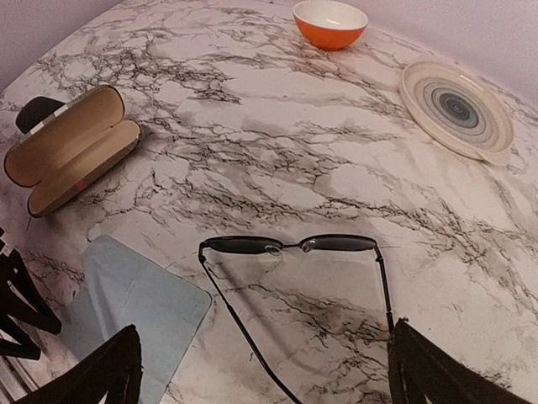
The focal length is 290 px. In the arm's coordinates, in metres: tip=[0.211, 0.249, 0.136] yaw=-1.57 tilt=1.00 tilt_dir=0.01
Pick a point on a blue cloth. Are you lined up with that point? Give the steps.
Blue cloth: pixel (128, 290)
Where the gripper would land if it went straight down: (268, 354)
Offset right in the picture ≈ -0.123 m
Offset up in the picture ≈ 0.049 m
Picture right, in the arm's axes = (cos(yaw), sin(yaw)) = (cos(-1.57), sin(-1.57)) = (0.001, -1.000)
Picture up, in the arm's axes = (-sin(yaw), cos(yaw)) = (1.000, 0.001)
Move = offset right × picture right + offset up × picture up = -0.123 × (0.001, -1.000) + 0.049 × (1.000, 0.001) = (0.049, 0.123) m
New position = tip + move = (0.211, 0.249) + (0.049, 0.123) = (0.260, 0.372) m
Length of the move = √(0.049² + 0.123²) = 0.132 m
Lined up (within 0.02 m)? 0.132 ≥ 0.02, so no
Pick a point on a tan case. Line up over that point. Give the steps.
Tan case: pixel (79, 143)
Where the gripper would land if it went straight down: (268, 354)
Offset right in the picture ≈ -0.216 m
Offset up in the picture ≈ 0.207 m
Picture right, in the arm's axes = (cos(yaw), sin(yaw)) = (cos(-1.57), sin(-1.57)) = (0.001, -1.000)
Picture up, in the arm's axes = (-sin(yaw), cos(yaw)) = (1.000, 0.001)
Move = offset right × picture right + offset up × picture up = -0.216 × (0.001, -1.000) + 0.207 × (1.000, 0.001) = (0.207, 0.216) m
New position = tip + move = (0.211, 0.249) + (0.207, 0.216) = (0.418, 0.465) m
Length of the move = √(0.207² + 0.216²) = 0.299 m
Lined up before the move (within 0.02 m)? 0.299 ≥ 0.02, so no
